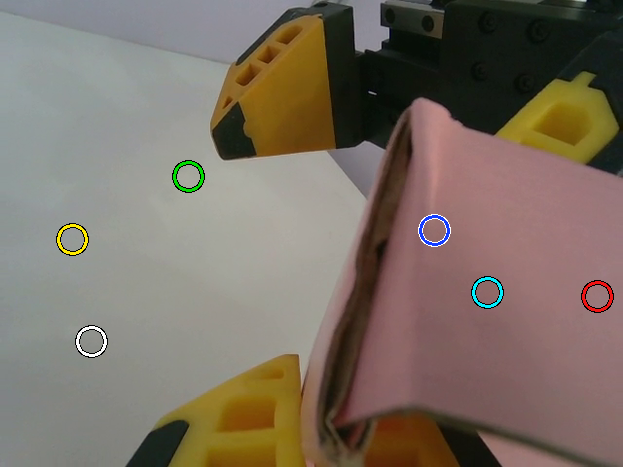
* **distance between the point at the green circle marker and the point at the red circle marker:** 39 centimeters.
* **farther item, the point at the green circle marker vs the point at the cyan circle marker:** The point at the green circle marker.
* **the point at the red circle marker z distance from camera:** 6 centimeters.
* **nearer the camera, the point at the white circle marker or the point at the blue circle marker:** The point at the blue circle marker.
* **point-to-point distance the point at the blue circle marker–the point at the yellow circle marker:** 28 centimeters.
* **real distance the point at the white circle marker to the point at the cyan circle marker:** 25 centimeters.
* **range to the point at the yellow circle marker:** 27 centimeters.
